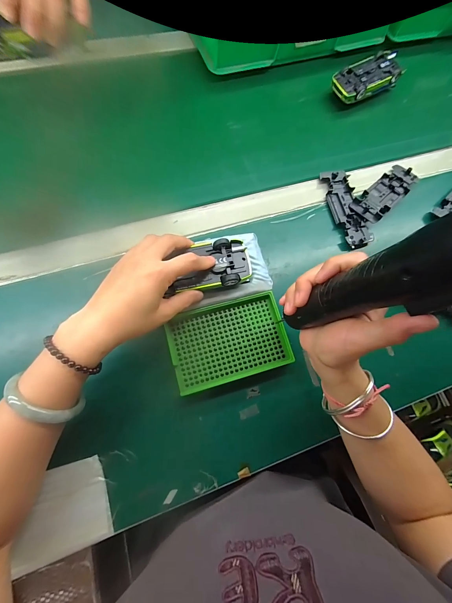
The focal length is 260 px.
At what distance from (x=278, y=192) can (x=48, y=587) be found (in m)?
0.697

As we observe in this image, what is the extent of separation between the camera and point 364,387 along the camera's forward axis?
24.6 centimetres

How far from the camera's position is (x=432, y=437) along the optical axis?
472mm

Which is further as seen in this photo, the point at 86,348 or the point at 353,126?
the point at 353,126

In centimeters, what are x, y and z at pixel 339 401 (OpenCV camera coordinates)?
(11.2, 9.9, 25.7)

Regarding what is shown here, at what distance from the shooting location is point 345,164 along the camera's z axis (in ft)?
1.341

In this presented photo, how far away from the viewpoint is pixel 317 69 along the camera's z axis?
46.5 centimetres

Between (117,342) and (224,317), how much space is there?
0.431 feet

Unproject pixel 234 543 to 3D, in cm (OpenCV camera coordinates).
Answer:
(0.6, 17.7, 19.0)

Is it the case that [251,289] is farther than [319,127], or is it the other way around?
[319,127]

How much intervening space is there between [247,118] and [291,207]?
179mm

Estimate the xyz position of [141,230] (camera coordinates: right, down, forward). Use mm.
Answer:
(-115, -96, 351)

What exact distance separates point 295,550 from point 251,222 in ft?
1.150

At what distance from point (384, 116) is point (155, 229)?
43.5 cm

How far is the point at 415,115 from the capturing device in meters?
0.433

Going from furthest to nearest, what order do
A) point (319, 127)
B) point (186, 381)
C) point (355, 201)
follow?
1. point (319, 127)
2. point (355, 201)
3. point (186, 381)

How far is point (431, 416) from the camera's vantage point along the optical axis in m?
0.480

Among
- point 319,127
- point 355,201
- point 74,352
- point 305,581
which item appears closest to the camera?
point 305,581

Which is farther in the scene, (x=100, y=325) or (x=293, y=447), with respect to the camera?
(x=293, y=447)

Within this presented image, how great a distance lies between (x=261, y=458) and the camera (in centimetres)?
30.1

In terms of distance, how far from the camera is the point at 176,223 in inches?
14.15

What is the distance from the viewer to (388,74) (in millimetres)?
436

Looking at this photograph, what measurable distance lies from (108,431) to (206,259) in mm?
220
